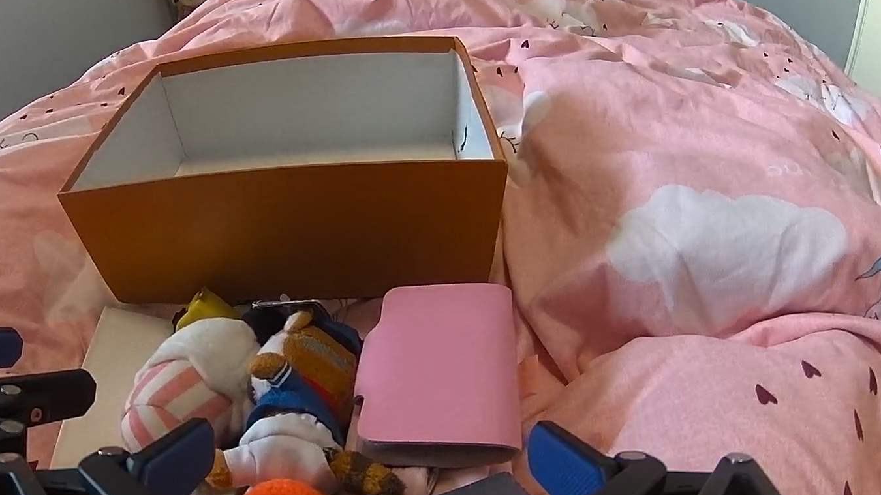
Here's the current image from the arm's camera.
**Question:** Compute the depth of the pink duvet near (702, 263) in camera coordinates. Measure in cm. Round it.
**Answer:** 24 cm

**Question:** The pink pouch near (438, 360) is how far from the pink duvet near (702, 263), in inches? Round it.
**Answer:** 7 in

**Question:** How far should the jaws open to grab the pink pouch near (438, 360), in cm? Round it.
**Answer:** 8 cm

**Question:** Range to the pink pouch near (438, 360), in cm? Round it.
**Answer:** 23 cm

